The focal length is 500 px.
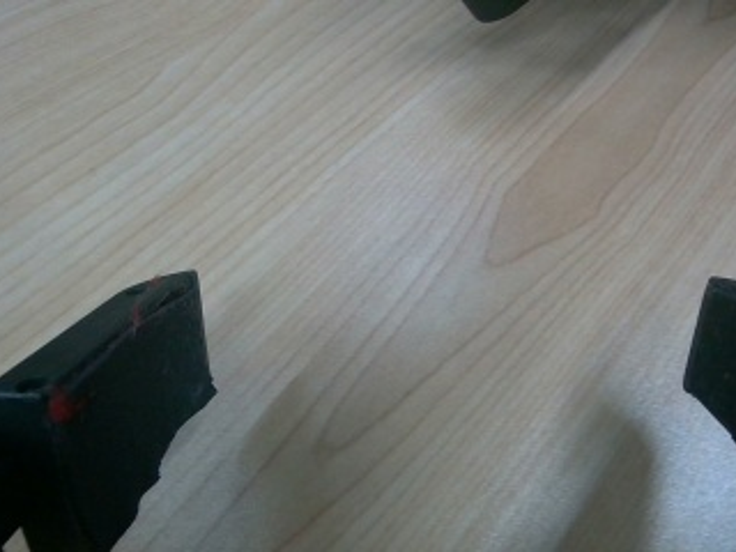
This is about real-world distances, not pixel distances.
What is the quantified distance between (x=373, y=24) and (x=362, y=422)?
139 mm

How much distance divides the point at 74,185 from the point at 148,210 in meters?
0.027

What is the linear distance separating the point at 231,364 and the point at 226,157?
0.216 feet

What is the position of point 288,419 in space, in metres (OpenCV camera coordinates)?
(-0.017, 0.031, 0.110)

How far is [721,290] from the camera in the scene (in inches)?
3.04

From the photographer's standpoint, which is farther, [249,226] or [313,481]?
[249,226]

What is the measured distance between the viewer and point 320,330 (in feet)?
0.395

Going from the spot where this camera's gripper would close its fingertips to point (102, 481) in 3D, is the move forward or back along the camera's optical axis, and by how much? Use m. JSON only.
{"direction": "back", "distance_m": 0.047}

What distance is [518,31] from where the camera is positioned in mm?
169

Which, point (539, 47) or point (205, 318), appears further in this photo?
point (539, 47)

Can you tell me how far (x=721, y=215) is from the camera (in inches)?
4.92

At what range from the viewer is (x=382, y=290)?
0.406 feet

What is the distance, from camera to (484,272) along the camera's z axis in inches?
4.87

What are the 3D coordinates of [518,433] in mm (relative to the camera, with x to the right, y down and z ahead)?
(32, 33, 104)

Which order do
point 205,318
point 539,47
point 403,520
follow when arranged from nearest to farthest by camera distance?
point 403,520 → point 205,318 → point 539,47

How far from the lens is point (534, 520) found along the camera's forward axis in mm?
95

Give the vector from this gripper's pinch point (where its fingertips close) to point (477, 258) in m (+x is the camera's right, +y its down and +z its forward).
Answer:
(0.011, -0.012, 0.013)

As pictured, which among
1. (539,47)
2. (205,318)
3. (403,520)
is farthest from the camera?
(539,47)

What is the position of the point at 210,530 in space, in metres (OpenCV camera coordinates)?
(-0.031, 0.051, 0.101)

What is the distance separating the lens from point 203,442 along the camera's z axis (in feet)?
0.360

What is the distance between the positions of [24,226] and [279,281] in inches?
3.03

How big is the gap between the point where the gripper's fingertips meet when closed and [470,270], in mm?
17

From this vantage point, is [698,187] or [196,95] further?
[196,95]

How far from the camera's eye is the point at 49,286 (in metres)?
0.134

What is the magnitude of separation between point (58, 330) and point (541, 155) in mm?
135

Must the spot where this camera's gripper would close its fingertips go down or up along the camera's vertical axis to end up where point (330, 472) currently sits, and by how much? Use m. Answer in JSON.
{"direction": "down", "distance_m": 0.033}

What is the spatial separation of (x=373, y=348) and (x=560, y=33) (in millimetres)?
129
